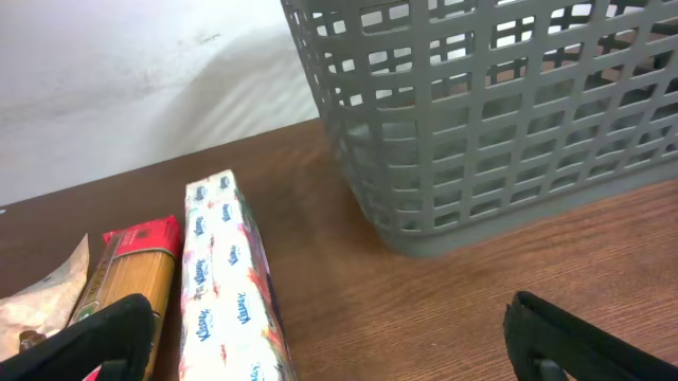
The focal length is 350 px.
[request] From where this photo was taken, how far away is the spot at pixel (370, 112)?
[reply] 22.2 cm
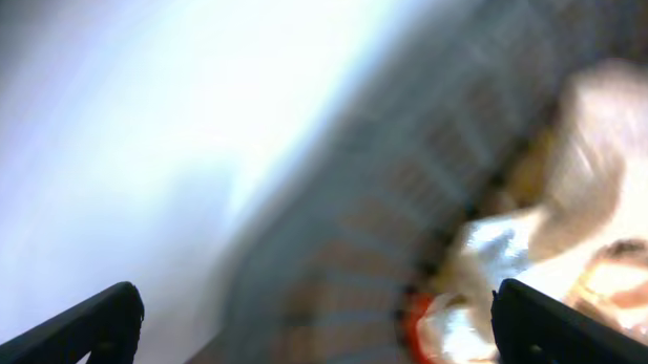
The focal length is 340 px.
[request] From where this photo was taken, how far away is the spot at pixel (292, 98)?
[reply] 28.5 cm
